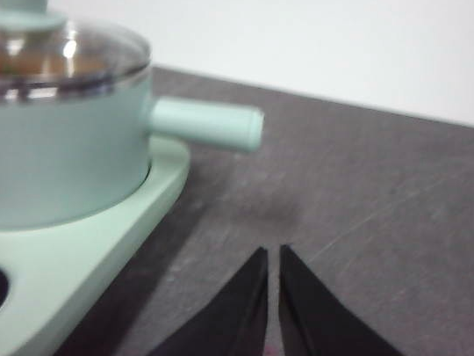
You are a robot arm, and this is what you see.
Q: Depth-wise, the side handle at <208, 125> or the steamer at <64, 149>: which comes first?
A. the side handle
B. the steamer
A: B
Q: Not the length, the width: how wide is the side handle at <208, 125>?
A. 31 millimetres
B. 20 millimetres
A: A
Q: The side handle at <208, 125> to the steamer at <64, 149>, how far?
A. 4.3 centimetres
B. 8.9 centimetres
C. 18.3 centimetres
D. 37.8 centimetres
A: B
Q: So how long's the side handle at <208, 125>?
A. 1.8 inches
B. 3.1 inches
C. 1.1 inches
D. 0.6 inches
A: B
